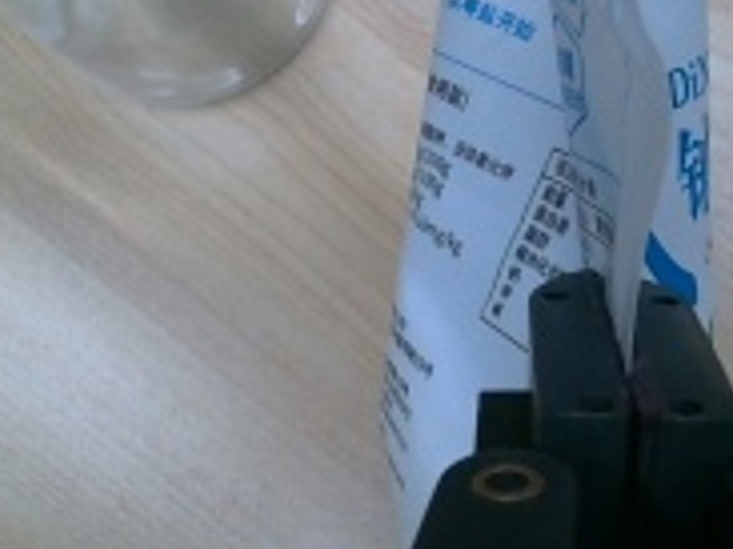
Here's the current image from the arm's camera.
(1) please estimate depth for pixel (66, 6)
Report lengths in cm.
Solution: About 17.6 cm.
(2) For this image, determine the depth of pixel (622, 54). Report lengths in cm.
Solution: About 9.0 cm.
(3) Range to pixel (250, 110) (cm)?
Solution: About 23.2 cm.
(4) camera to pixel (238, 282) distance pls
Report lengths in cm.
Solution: About 22.6 cm.
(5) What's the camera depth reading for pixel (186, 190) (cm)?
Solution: About 23.1 cm.
